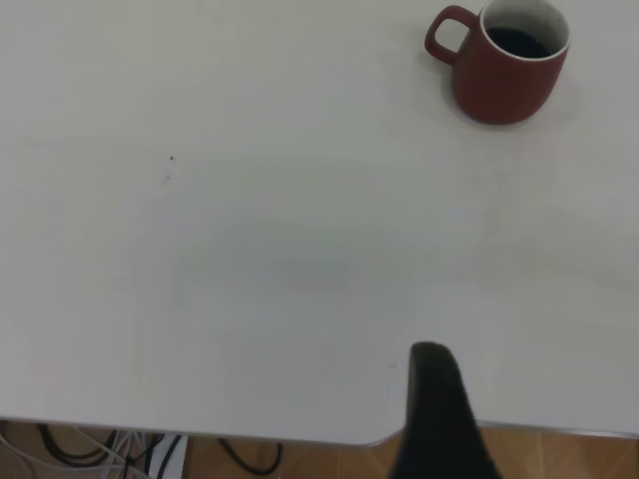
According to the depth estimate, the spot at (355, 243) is 52 centimeters from the camera.
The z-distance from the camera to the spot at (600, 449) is 129 centimeters.
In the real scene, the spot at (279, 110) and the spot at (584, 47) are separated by 32 centimeters, point to point.
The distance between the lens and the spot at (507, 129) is 58 centimeters.
